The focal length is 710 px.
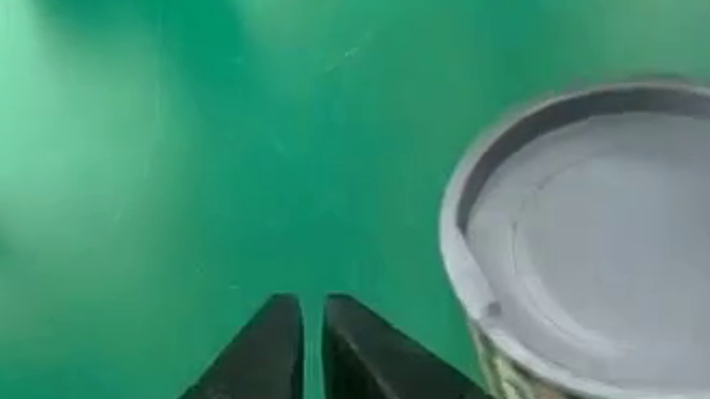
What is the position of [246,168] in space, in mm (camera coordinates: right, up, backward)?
(-37, 11, -235)

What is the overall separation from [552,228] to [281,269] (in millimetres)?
96

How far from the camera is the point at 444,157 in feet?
0.706

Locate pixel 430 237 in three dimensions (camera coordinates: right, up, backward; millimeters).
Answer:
(20, -11, -201)

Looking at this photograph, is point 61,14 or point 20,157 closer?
point 20,157

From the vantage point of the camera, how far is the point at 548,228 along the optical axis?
0.131m

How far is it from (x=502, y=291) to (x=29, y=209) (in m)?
0.194

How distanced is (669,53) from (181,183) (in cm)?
15.5

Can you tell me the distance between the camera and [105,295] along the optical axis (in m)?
0.218

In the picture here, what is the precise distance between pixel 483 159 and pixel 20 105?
0.230 m

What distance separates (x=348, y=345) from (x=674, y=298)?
6.2 centimetres

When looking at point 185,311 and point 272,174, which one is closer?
point 185,311

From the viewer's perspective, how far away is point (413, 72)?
23.9 centimetres

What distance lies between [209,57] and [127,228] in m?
0.081

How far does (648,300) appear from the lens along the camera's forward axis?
0.398 feet

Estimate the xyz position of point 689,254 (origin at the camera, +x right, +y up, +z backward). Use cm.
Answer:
(5.4, -0.9, -12.4)

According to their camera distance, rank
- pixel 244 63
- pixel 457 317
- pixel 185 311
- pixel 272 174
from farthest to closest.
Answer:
pixel 244 63
pixel 272 174
pixel 185 311
pixel 457 317

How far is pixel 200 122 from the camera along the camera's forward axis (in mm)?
253

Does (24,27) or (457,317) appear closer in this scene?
(457,317)

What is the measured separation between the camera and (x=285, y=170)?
0.230 m

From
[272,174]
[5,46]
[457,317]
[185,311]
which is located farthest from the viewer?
[5,46]

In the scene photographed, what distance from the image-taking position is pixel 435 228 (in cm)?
20.2

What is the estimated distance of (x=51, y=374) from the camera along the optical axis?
0.676ft
